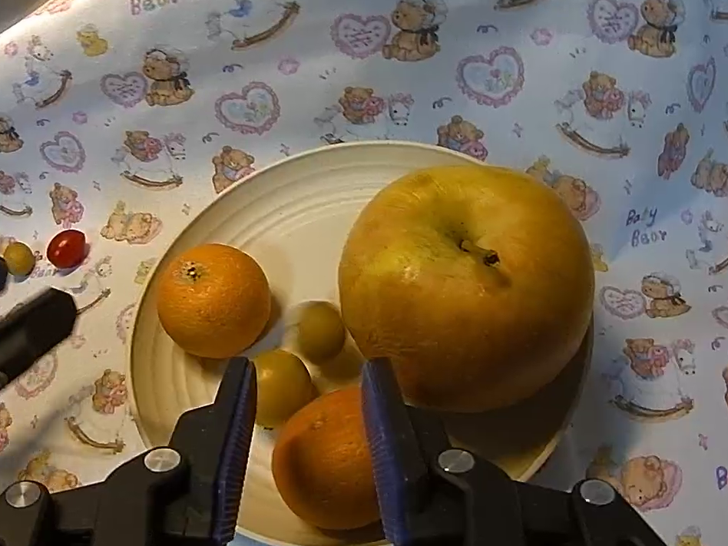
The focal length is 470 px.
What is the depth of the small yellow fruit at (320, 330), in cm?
18.2
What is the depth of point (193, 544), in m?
0.06
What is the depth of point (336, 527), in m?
0.13
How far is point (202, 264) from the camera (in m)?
0.19
